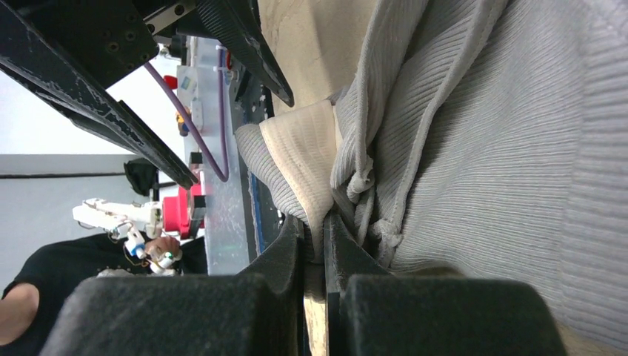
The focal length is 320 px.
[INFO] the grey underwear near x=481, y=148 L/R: right
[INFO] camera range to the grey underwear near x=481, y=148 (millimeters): 95
